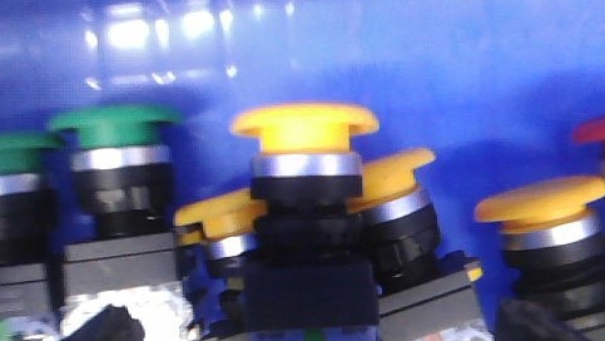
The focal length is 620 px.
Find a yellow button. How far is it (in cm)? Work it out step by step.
Position in the image: (296, 125)
Opposite edges: (232, 129), (377, 126)
Size in the image = sqrt((377 - 232)^2 + (129 - 126)^2) = 145 px
Actual size ≈ 3.6 cm
Distance from the camera = focal length * actual size / size in the image = 620 * 3.6 / 145 = 15.4 cm
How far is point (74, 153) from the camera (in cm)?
17.3
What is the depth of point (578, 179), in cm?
17.7
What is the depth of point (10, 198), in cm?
17.1
